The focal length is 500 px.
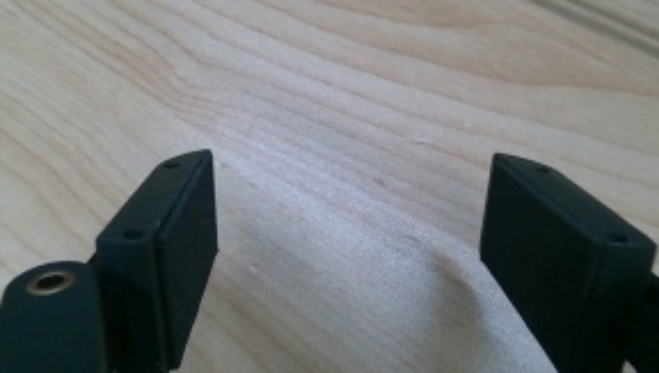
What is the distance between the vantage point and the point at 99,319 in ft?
0.19

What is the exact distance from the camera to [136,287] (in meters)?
0.07

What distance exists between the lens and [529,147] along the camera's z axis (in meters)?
0.13

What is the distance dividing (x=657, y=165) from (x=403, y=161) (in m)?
0.07

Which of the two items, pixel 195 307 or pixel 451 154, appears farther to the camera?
pixel 451 154

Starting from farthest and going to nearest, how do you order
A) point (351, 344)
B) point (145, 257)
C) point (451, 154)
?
point (451, 154) > point (351, 344) > point (145, 257)

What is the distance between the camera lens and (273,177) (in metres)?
0.13

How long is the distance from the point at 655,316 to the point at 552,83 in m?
0.09

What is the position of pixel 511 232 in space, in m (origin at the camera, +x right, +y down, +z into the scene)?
(0.033, 0.008, 0.093)

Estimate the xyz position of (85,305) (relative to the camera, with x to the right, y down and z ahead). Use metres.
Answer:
(-0.030, 0.015, 0.061)

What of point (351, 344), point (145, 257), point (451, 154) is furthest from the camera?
point (451, 154)

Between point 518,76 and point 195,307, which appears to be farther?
point 518,76

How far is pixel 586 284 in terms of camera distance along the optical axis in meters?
0.07

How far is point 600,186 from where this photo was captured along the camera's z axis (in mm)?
129

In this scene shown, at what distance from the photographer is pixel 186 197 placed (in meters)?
0.08

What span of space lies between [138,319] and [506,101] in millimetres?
112

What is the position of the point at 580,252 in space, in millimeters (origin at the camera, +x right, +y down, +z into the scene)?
(37, 10, 75)

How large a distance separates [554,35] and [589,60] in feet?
0.04

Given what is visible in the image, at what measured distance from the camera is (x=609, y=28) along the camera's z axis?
155 mm

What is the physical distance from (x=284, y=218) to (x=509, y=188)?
0.173 feet

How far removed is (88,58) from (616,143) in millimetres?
151

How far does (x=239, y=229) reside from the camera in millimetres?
119

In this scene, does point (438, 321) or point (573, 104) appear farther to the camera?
point (573, 104)
